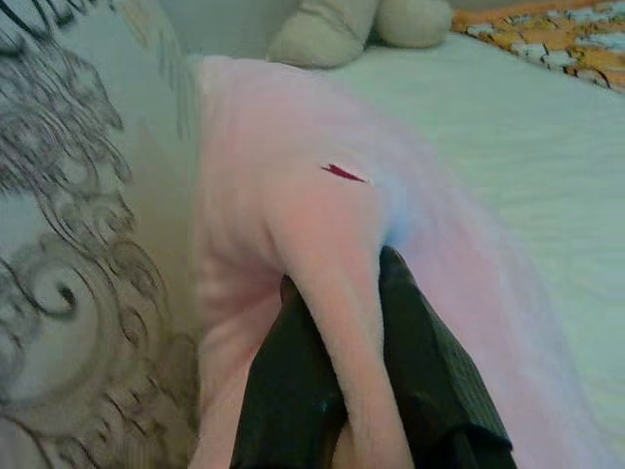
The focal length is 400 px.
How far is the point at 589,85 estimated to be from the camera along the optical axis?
0.843 metres

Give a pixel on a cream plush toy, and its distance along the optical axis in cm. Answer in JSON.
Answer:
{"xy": [342, 23], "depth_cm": 94.2}

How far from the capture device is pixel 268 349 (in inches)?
2.54

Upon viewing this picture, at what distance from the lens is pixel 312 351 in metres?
0.063

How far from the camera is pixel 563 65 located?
3.016 ft

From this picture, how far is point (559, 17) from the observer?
1.187m

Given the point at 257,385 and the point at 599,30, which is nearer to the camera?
the point at 257,385

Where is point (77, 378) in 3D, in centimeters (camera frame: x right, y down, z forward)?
(-7.8, 4.7, 13.2)

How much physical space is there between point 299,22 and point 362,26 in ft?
0.518

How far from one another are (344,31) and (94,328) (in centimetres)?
96.2

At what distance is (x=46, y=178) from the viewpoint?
0.487 feet

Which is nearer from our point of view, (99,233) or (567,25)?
(99,233)

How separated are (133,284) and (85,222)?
0.031 meters

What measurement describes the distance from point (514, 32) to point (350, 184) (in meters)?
1.288

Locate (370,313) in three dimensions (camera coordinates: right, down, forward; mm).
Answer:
(9, 12, 65)

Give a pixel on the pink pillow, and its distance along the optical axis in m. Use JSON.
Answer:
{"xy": [294, 216], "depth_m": 0.079}

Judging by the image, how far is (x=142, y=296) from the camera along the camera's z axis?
170 mm

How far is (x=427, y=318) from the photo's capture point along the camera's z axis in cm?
6.5

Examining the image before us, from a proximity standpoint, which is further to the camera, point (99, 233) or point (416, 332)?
point (99, 233)
